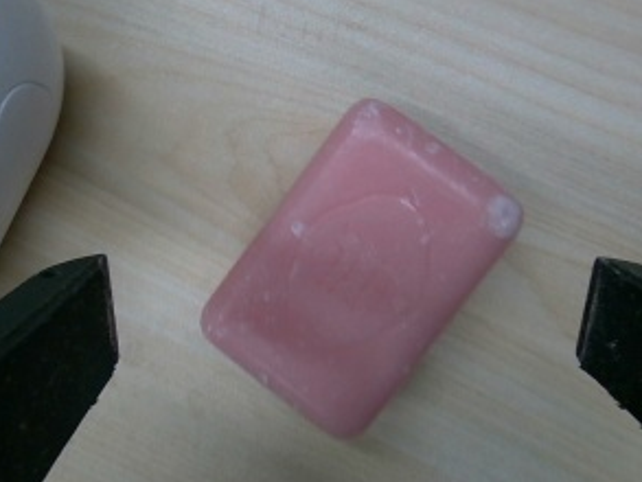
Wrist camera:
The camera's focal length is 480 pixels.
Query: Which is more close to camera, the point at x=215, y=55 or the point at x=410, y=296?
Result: the point at x=410, y=296
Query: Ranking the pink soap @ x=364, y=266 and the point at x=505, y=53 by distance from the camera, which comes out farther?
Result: the point at x=505, y=53
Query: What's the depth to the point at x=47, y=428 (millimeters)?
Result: 68 mm
